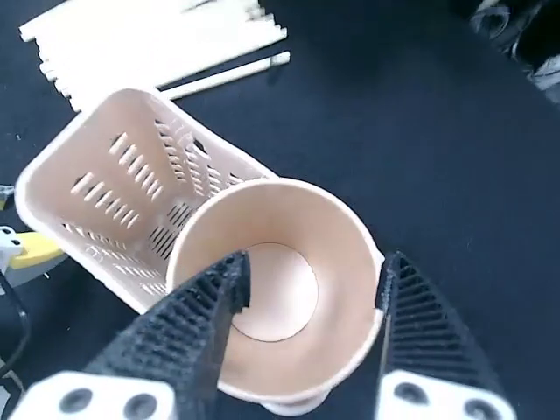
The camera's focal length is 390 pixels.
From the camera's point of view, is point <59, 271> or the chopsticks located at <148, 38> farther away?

the chopsticks located at <148, 38>

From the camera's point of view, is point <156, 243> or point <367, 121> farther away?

point <367, 121>

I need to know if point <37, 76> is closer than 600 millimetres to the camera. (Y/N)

Y

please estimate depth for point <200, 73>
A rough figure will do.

approximately 346 millimetres

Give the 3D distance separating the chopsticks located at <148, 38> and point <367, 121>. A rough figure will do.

approximately 206 millimetres

